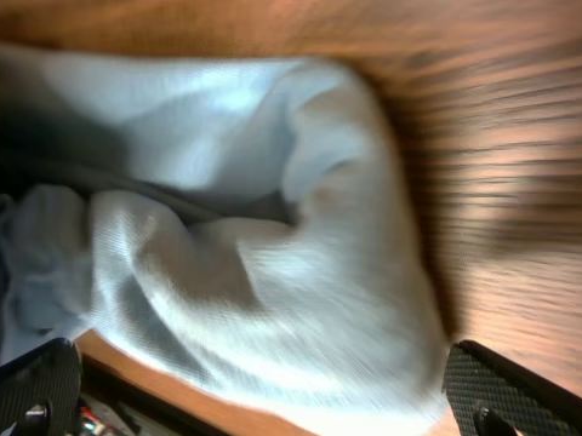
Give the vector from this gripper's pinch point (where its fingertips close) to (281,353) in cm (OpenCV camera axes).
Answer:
(0.5, 0.1, 0.9)

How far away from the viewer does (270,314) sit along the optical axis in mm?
103

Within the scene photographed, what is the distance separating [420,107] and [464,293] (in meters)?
0.059

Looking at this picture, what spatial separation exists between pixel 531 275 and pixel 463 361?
0.104 ft

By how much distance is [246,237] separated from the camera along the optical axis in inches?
4.28

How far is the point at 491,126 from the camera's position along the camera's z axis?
87mm

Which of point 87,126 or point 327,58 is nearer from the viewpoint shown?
point 327,58

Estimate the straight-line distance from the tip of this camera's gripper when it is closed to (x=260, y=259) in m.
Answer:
0.025

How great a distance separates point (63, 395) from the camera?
0.085m

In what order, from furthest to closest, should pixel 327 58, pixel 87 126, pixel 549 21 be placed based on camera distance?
pixel 87 126, pixel 327 58, pixel 549 21

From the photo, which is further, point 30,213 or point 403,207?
point 30,213

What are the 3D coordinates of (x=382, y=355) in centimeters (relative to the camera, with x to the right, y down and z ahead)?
(2.3, 3.5, 10.2)

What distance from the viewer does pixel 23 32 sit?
5.40 inches

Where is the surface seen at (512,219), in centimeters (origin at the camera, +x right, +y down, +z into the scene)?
(5.3, 0.0, 9.8)

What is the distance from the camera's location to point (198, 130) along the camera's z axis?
115mm

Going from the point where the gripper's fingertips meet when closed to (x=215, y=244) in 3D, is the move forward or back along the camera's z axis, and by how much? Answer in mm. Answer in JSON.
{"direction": "forward", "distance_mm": 20}

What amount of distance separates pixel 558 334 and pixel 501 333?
0.046 feet

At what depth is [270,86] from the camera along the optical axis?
0.101m

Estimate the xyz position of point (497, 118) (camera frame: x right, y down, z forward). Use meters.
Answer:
(0.043, -0.021, 0.085)

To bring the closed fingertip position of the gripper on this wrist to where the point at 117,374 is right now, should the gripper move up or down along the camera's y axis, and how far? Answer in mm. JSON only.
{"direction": "down", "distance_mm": 132}

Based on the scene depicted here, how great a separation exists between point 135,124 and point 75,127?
0.084 ft

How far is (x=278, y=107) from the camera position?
0.331 ft

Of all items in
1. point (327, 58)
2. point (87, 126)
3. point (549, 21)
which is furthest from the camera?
point (87, 126)

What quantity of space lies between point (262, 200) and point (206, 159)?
0.85 inches

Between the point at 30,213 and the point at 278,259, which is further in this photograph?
the point at 30,213

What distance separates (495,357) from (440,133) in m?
0.049

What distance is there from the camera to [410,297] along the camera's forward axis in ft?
0.333
